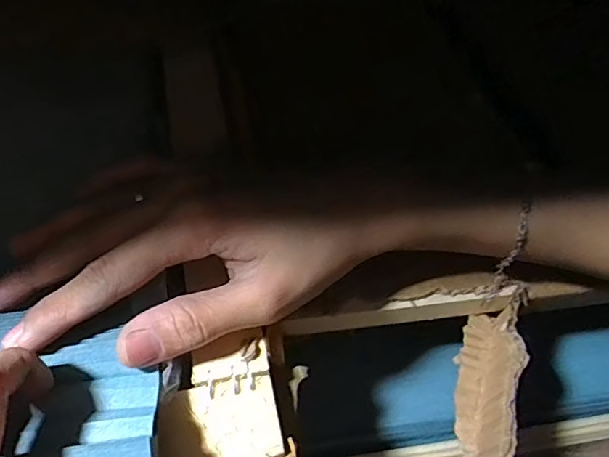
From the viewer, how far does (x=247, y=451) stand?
0.192m

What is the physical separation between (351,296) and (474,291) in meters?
0.061

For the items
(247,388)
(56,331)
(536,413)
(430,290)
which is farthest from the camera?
(536,413)

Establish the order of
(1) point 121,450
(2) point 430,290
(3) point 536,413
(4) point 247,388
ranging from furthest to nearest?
(3) point 536,413, (2) point 430,290, (4) point 247,388, (1) point 121,450

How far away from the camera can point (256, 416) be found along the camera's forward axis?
19.9 cm

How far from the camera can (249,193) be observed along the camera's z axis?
20.8 centimetres

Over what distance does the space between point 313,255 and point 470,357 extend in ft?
0.393

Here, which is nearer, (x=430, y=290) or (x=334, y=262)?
(x=334, y=262)

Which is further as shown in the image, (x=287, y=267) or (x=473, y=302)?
(x=473, y=302)

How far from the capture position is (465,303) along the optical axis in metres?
0.271

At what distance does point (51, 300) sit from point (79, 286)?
0.011m

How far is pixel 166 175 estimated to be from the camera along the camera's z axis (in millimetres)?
228

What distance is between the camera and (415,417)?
0.308 meters

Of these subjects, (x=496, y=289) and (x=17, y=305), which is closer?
(x=17, y=305)

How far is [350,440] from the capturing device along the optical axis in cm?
29.7

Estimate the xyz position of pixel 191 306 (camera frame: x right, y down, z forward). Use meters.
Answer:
(-0.041, 0.028, 0.190)

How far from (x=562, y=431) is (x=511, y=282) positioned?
11.7 cm

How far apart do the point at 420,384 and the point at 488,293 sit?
0.268 feet

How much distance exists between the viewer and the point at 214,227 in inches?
7.71

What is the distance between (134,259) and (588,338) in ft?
0.966

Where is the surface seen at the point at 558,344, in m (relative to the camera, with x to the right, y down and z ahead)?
(0.161, 0.074, 0.344)

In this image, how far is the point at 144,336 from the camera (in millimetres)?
184

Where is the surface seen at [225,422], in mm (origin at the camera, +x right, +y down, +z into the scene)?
(-30, 72, 197)
